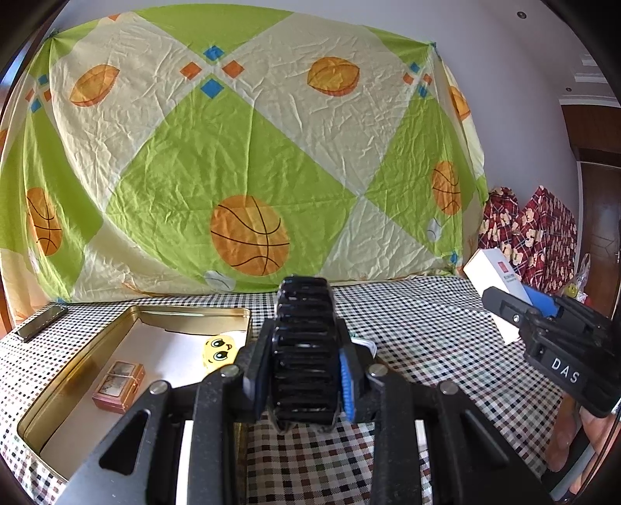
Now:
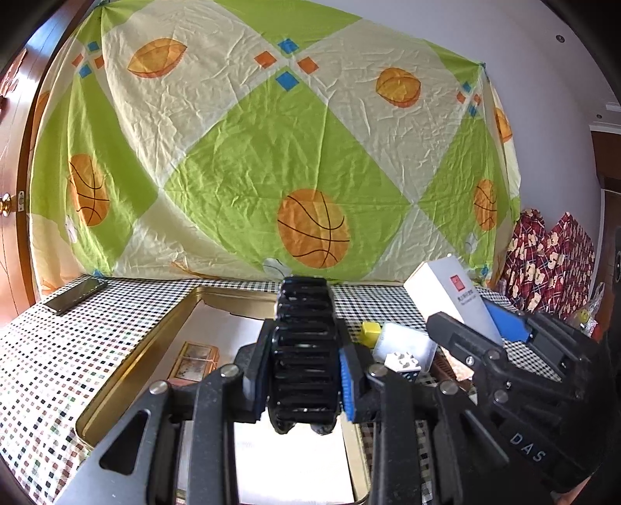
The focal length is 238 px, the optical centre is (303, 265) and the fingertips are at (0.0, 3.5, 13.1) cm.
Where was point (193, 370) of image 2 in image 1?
[115, 385]
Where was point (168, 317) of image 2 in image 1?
[100, 336]
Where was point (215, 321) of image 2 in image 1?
[151, 338]
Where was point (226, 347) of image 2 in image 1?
[155, 363]
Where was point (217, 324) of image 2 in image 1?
[152, 341]
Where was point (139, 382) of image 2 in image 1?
[77, 396]
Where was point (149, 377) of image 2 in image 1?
[86, 391]
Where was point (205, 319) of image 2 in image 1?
[141, 337]
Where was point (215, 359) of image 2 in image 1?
[138, 376]
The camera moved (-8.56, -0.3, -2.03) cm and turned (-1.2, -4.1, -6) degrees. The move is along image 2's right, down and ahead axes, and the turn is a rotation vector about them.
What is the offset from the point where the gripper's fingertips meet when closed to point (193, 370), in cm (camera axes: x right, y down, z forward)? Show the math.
In image 1: (115, 385)
Lens distortion: too large to triangulate
Depth by eye ≈ 20.1 cm
Right of the camera ≈ -10.9 cm
Down from the camera ≈ 10.3 cm
From the fingertips = (right, down, depth) − fingertips = (-10.9, 10.3, 20.1) − (0.0, 3.5, 13.1) = (-10.9, 6.8, 7.0) cm
Would closing now pinch that exact spot? no
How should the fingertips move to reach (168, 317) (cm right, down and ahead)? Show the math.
In image 1: (100, 336)
Lens distortion: too large to triangulate
Depth by eye ≈ 24.2 cm
Right of the camera ≈ -15.9 cm
Down from the camera ≈ 6.1 cm
From the fingertips = (right, down, depth) − fingertips = (-15.9, 6.1, 24.2) − (0.0, 3.5, 13.1) = (-15.9, 2.6, 11.1) cm
Would closing now pinch that exact spot? no
